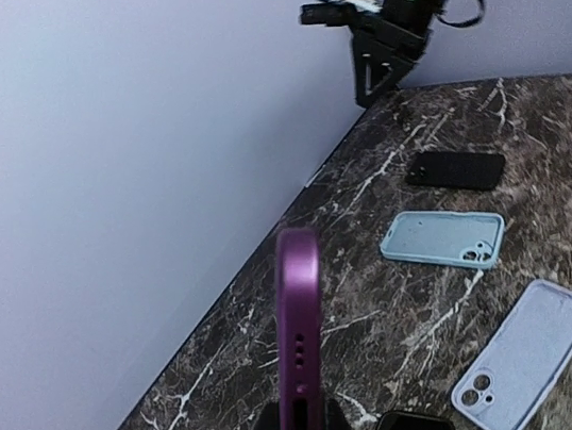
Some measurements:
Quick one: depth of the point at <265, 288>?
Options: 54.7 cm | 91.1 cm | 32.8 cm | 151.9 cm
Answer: 54.7 cm
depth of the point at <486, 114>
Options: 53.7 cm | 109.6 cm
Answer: 53.7 cm
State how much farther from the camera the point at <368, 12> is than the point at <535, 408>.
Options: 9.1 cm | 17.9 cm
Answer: 9.1 cm
